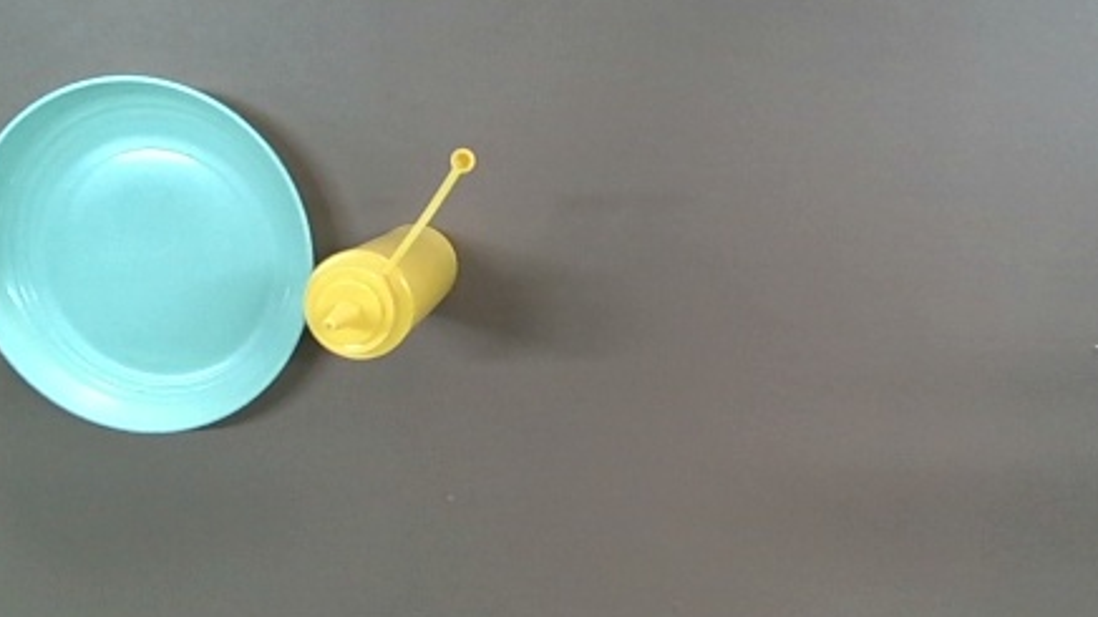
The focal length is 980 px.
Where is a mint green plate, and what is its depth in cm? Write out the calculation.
Position in the image: (137, 227)
Endpoints: (138, 76), (138, 431)
Apparent size = 431 − 76 = 355 px
True size ≈ 19.9 cm
Depth = focal length × true size / apparent size = 980 × 19.9 / 355 = 54.9 cm
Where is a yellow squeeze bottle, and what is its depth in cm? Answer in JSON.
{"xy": [373, 290], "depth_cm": 40.8}
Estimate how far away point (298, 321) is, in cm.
54.0
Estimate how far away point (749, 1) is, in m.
0.524
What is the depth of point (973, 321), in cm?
54.6
